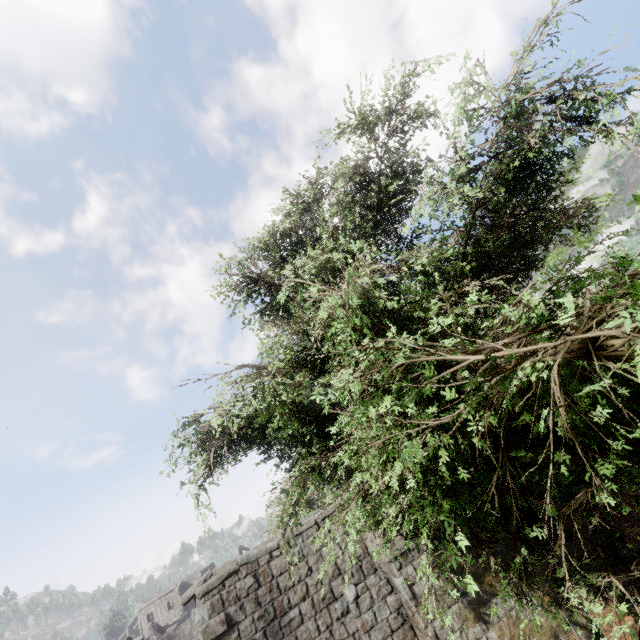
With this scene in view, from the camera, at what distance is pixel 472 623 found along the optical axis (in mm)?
8102

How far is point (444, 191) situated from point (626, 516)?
41.5 ft

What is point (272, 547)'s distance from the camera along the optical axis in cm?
946

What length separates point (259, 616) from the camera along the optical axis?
8648 mm

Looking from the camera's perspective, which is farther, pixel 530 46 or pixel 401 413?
pixel 530 46

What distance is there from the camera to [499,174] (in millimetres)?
4816

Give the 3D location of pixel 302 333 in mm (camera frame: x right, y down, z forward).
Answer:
(-219, 169, 4004)

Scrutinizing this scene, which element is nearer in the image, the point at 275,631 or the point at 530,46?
the point at 530,46

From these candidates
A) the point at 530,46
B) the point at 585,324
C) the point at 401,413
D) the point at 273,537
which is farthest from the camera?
the point at 273,537

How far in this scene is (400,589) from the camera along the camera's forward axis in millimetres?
8391

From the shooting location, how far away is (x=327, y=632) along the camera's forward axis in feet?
28.3

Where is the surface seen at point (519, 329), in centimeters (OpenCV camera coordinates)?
(117, 6, 188)

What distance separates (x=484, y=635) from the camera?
8.00 metres

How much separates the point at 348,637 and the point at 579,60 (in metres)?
12.7

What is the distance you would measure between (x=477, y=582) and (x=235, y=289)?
390 inches

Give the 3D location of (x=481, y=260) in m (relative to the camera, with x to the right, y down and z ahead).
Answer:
(2.74, -1.01, 5.44)

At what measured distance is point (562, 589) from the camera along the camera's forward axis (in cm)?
319

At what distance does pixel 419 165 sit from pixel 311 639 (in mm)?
11829

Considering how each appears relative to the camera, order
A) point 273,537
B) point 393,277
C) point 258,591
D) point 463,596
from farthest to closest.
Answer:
point 273,537 > point 258,591 > point 463,596 > point 393,277

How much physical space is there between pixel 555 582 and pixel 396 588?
199 inches

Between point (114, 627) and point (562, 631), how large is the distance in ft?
214

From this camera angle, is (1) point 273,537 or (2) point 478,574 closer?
(2) point 478,574

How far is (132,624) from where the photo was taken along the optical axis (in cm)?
4059
